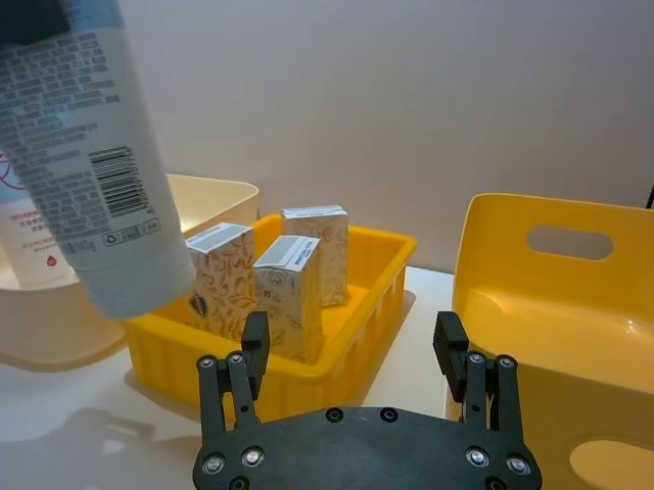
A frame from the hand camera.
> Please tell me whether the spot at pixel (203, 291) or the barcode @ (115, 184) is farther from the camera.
The spot at pixel (203, 291)
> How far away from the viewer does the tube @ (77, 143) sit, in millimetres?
147mm
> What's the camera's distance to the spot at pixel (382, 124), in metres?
0.478m
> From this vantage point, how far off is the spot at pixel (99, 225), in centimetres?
16.1cm
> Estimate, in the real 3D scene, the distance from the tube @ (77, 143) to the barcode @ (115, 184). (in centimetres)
1.9cm
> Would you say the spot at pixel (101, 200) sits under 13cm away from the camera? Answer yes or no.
No
